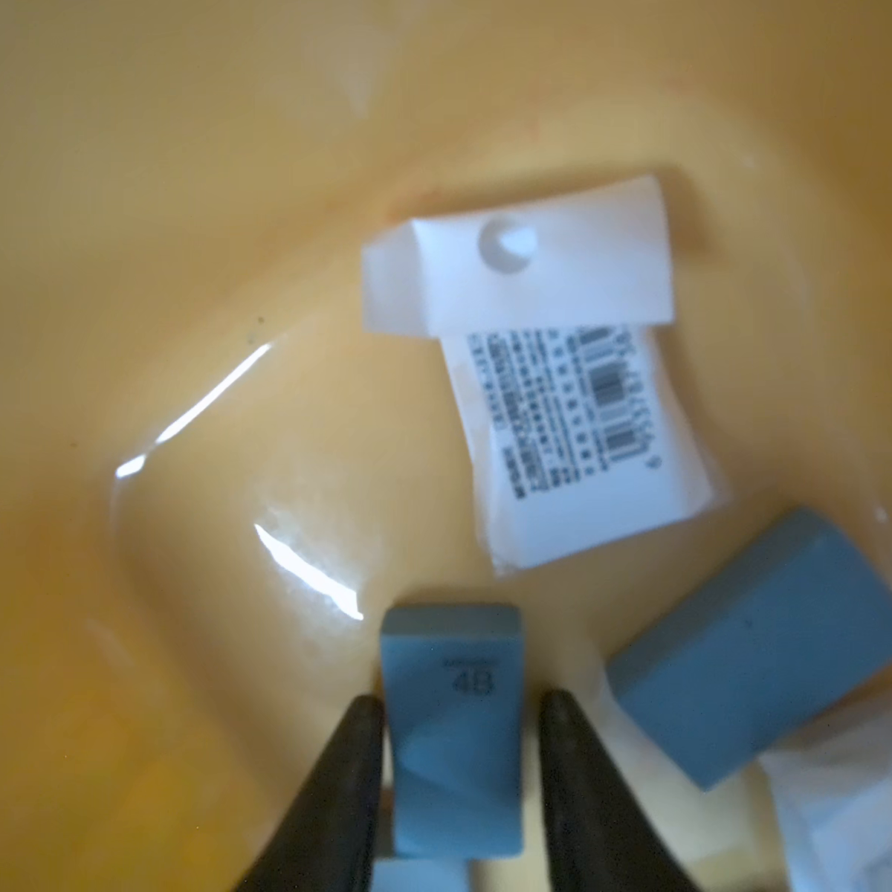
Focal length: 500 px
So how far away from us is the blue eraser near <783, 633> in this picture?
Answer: 8.0 cm
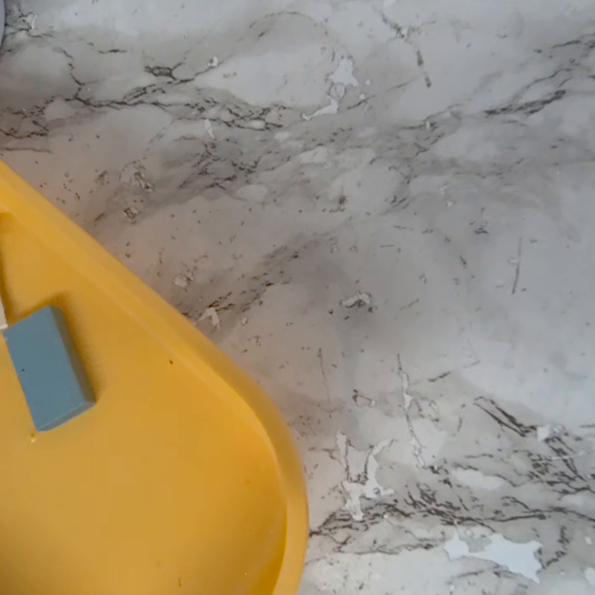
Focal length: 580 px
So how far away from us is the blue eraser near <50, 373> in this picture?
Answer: 24.1 cm
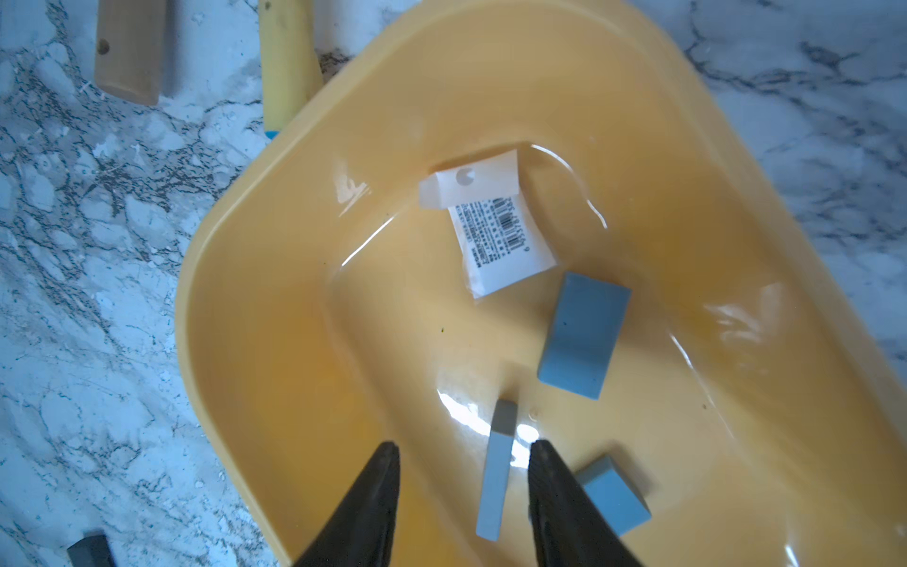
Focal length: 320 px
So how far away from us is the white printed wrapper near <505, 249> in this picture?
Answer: 12.9 cm
